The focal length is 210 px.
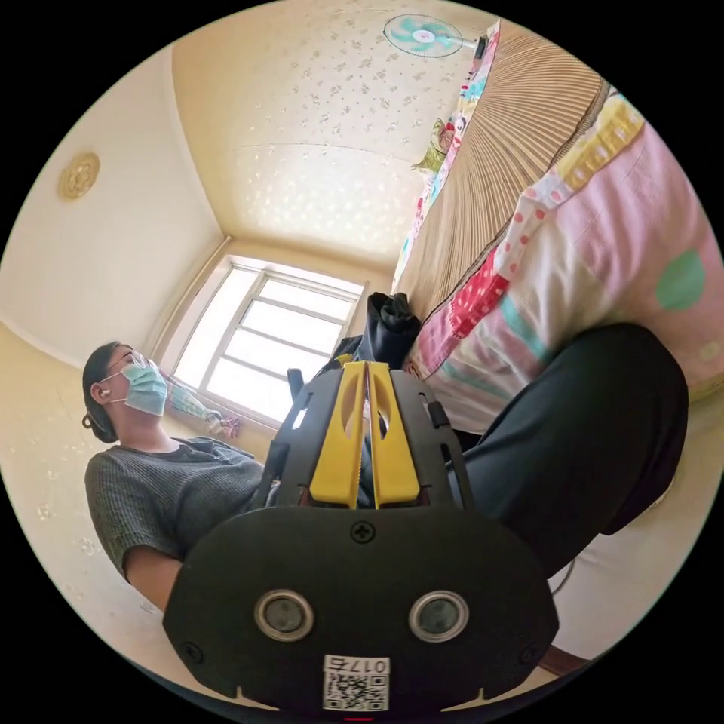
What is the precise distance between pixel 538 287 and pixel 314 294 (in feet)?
8.913

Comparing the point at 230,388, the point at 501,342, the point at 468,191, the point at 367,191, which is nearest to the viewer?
the point at 501,342

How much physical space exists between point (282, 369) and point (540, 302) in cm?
232.9

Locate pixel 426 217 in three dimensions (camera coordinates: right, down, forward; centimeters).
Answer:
(35.0, -80.9, 92.7)

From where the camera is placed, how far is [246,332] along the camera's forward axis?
2.349 metres

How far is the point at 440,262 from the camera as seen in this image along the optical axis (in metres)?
0.450

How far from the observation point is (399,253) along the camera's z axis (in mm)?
2146

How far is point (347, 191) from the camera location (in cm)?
158.8

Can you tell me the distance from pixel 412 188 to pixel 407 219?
34.8cm

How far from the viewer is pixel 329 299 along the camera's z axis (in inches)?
101.78

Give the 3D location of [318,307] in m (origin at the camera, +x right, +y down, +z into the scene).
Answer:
(-0.532, -0.770, 2.542)

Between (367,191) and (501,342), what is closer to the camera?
(501,342)

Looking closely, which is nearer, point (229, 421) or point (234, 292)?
point (229, 421)

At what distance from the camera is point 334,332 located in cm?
243.4

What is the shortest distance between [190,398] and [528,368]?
2.436 m

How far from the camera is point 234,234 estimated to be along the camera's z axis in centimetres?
237.6

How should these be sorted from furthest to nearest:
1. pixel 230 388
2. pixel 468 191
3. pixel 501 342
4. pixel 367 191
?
pixel 230 388
pixel 367 191
pixel 468 191
pixel 501 342

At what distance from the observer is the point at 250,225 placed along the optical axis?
2.203 meters

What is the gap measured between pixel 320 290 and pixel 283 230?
0.930 m

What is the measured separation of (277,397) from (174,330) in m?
1.629

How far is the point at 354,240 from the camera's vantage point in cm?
216.1

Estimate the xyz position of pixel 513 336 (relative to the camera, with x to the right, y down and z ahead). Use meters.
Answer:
(0.168, -0.035, 0.195)

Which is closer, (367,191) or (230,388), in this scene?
(367,191)
